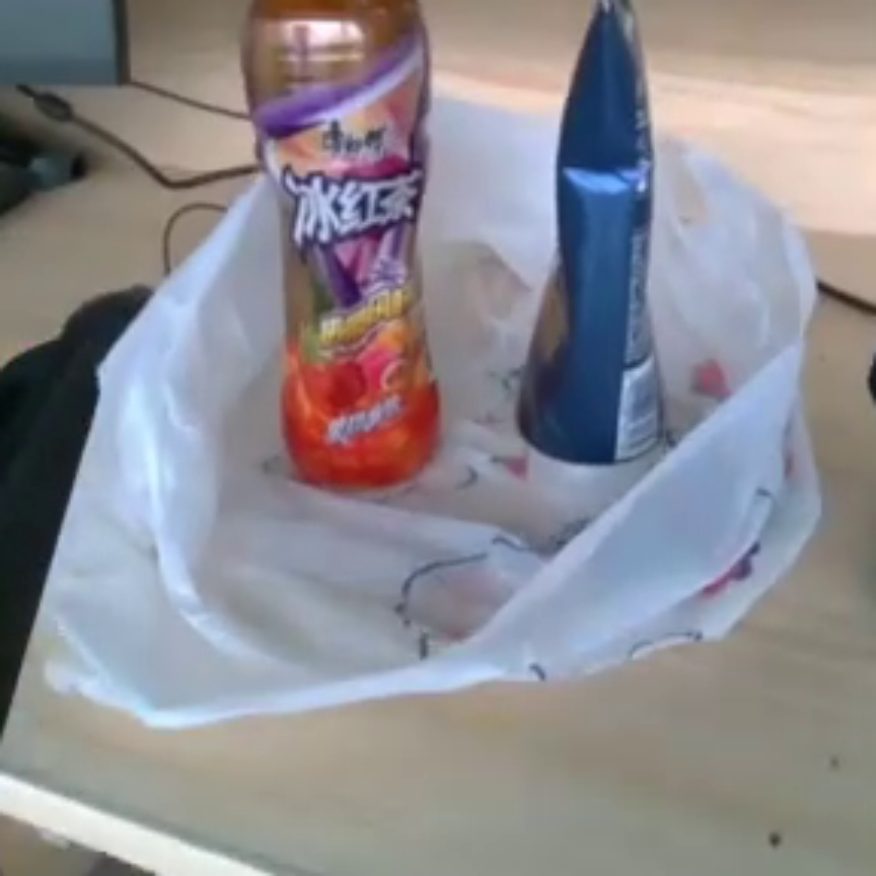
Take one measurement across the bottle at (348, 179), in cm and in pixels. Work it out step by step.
Physical size ~ 5.0 cm
Endpoints: (275, 182), (424, 177)
Apparent size = sqrt((424 - 275)**2 + (182 - 177)**2) = 149 px
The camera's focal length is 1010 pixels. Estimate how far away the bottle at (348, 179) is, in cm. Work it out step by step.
Depth = focal length * physical size / apparent size = 1010 * 5.0 / 149 = 33.9 cm
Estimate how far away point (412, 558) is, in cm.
35.6
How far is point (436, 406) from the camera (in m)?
0.411
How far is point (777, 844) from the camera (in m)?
0.269
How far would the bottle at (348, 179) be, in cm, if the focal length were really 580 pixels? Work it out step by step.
Depth = focal length * physical size / apparent size = 580 * 5.0 / 149 = 19.5 cm
